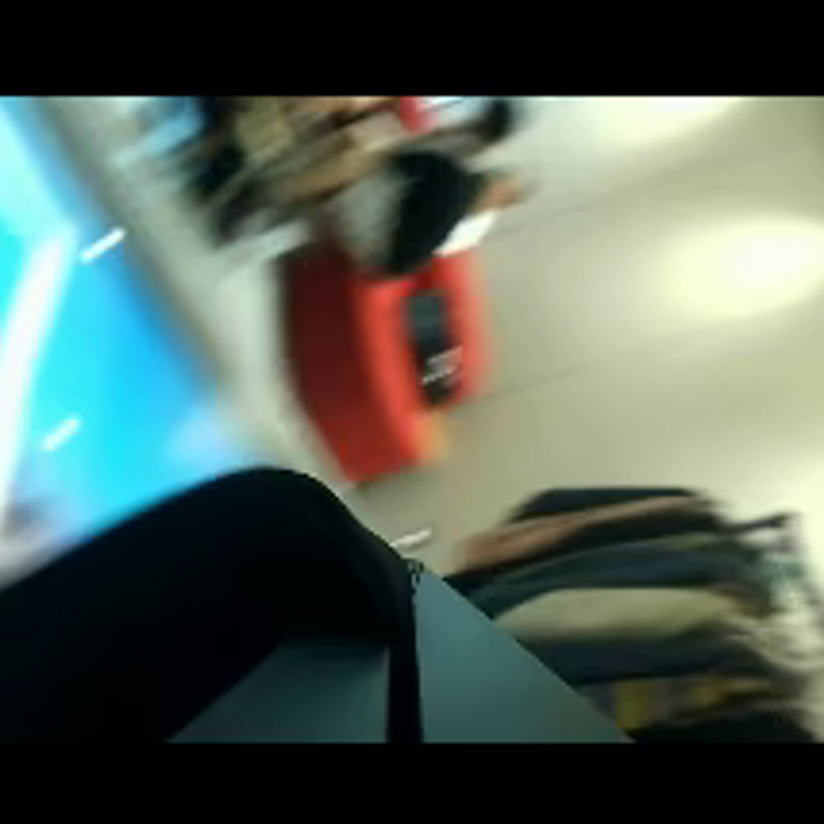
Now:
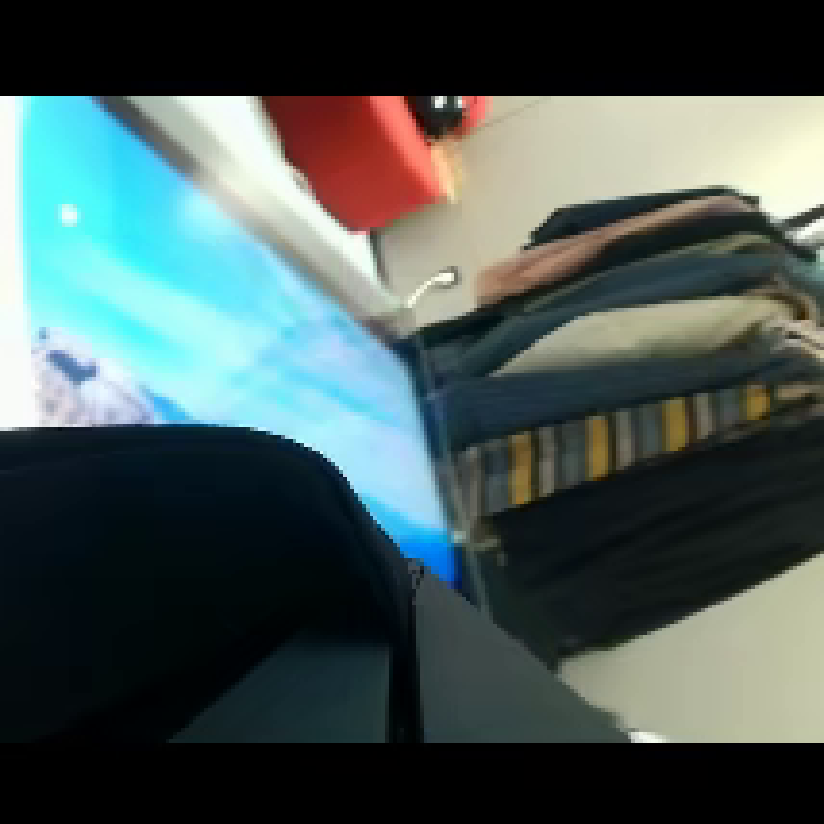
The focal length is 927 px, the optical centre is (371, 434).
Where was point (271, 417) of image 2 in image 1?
hidden
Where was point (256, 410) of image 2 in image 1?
hidden
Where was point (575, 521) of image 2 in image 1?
[530, 787]
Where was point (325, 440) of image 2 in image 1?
hidden
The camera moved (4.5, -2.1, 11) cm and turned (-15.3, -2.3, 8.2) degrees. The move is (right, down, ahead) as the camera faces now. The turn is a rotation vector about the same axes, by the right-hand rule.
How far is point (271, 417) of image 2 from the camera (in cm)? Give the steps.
Same point in image 1: hidden, so can't triangulate
Depth by eye ≈ 90.8 cm
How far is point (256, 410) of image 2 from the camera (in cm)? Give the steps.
Same point in image 1: hidden, so can't triangulate
Depth by eye ≈ 88.4 cm
